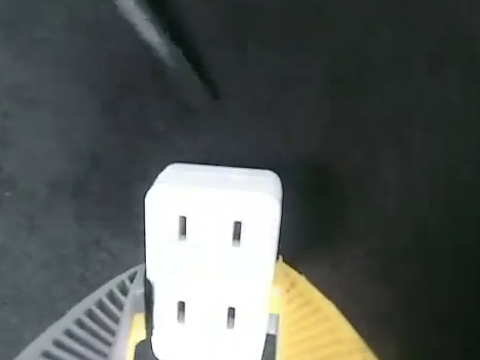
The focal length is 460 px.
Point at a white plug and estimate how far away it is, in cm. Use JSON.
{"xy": [211, 217], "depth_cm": 10.6}
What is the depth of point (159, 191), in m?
0.106
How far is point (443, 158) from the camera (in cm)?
11.8
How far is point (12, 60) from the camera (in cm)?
12.5
